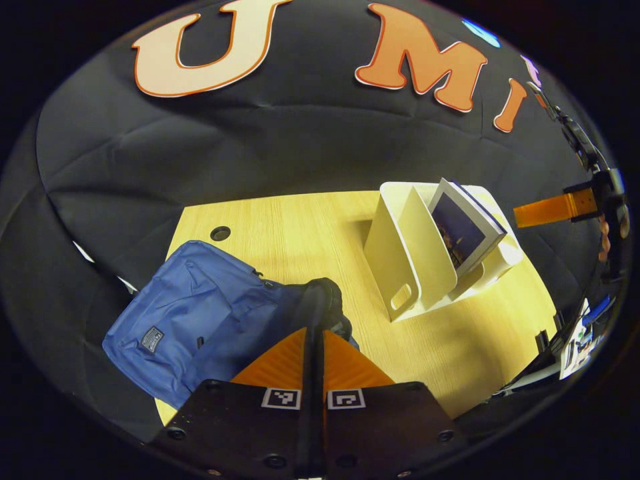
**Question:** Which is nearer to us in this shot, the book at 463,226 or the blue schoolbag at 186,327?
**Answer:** the blue schoolbag

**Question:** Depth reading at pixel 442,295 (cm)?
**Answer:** 34.6 cm

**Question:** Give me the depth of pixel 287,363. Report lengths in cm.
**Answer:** 9.1 cm

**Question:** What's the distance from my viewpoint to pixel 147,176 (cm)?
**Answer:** 40.5 cm

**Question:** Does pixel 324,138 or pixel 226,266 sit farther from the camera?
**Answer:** pixel 324,138

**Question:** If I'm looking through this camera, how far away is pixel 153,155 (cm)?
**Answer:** 36.2 cm

